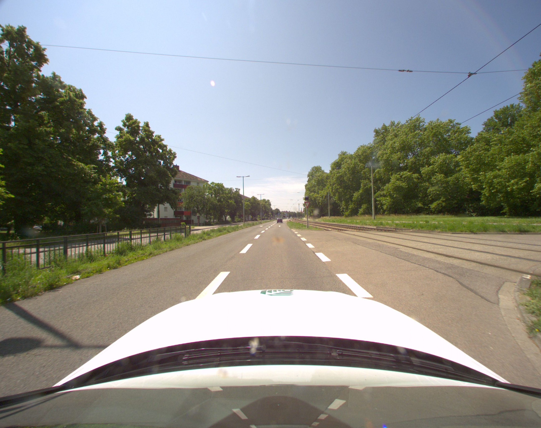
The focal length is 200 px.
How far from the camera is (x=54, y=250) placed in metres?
6.36

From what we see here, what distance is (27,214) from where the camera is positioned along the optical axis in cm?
1745

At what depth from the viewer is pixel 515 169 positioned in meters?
24.0

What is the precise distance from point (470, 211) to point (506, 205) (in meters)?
9.06

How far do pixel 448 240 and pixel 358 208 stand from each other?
160 feet

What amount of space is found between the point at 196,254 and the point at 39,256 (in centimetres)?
456

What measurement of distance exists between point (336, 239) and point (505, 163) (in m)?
28.9

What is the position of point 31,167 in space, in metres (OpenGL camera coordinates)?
(-19.40, 3.56, -16.18)

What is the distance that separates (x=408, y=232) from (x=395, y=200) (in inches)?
1413

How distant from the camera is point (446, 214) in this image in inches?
1558

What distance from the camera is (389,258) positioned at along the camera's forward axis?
20.6 feet

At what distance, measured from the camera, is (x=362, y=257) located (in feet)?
22.1

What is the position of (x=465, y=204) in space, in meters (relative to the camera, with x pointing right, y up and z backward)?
(39.09, 1.63, -41.38)

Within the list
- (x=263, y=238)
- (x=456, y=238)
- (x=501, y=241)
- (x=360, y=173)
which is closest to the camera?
(x=501, y=241)

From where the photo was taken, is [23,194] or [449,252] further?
[23,194]

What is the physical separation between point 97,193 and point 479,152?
5110cm

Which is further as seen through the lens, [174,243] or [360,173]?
[360,173]

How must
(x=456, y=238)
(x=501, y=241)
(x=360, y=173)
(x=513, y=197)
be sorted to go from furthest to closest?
(x=360, y=173) > (x=513, y=197) > (x=456, y=238) > (x=501, y=241)

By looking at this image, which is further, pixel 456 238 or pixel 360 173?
pixel 360 173

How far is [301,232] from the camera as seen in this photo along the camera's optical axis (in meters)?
19.2

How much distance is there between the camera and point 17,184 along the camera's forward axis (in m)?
16.5

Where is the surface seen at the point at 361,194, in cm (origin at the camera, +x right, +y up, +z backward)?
(2246, 477, -5218)

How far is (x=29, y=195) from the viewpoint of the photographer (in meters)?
19.4
